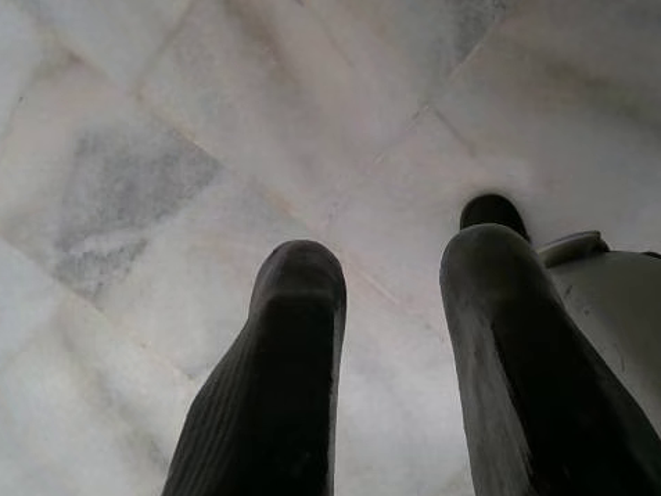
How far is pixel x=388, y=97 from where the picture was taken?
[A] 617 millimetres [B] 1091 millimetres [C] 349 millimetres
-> A
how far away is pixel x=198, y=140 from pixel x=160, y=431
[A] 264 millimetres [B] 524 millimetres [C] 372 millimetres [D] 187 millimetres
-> C
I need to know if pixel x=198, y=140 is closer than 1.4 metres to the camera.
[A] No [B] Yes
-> B
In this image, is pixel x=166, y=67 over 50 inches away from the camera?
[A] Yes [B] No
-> B
